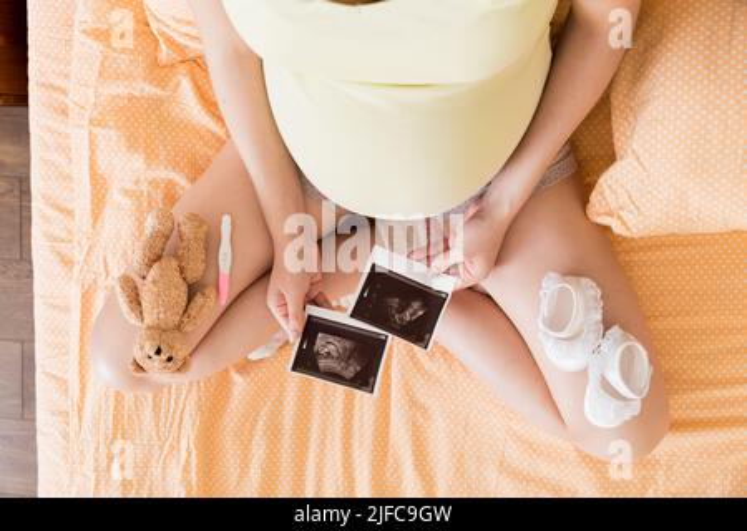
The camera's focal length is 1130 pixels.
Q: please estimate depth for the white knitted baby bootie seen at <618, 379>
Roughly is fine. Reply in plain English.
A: Roughly 129 centimeters.
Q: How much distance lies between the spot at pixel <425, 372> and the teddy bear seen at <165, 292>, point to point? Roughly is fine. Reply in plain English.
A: About 37 centimeters apart.
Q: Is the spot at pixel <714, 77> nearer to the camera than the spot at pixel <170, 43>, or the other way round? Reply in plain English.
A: The spot at pixel <714, 77> is closest.
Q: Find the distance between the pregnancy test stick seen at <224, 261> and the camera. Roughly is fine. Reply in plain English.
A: The depth is 135 centimeters.
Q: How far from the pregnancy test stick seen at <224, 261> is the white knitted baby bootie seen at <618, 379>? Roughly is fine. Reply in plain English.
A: My estimate is 48 centimeters.
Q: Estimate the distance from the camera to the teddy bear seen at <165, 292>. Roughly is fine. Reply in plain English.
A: The camera is 130 centimeters from the teddy bear seen at <165, 292>.
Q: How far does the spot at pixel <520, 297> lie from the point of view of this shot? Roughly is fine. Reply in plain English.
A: 136 centimeters or so.
